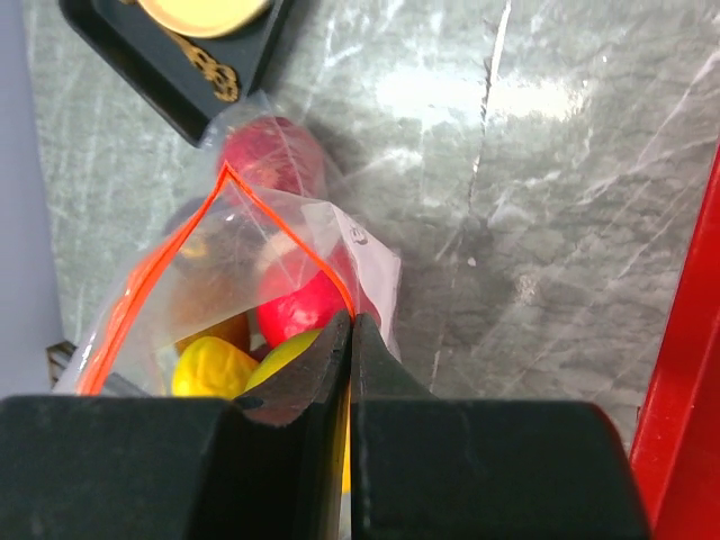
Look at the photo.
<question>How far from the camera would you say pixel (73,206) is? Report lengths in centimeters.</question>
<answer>48.7</answer>
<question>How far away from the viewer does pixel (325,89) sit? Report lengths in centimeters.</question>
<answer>28.7</answer>
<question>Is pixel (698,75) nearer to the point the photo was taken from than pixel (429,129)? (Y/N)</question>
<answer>Y</answer>
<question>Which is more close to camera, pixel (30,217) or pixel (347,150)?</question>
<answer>pixel (347,150)</answer>
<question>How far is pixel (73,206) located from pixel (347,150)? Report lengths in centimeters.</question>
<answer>37.1</answer>
